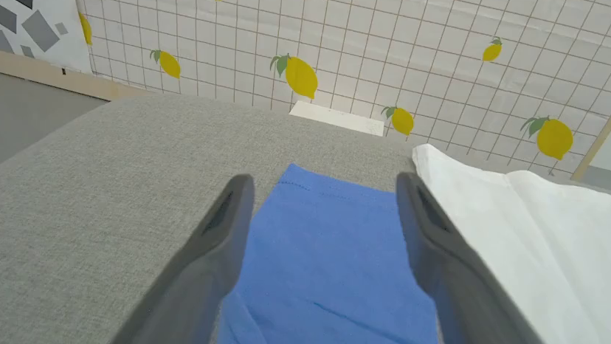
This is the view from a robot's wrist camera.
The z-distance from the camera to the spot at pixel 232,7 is 78 centimeters.
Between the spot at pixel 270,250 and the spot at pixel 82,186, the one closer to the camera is the spot at pixel 270,250.
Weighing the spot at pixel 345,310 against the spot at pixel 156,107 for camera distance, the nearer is the spot at pixel 345,310.
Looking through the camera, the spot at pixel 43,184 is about 24 centimeters away.
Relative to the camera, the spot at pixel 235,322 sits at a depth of 16 centimeters.
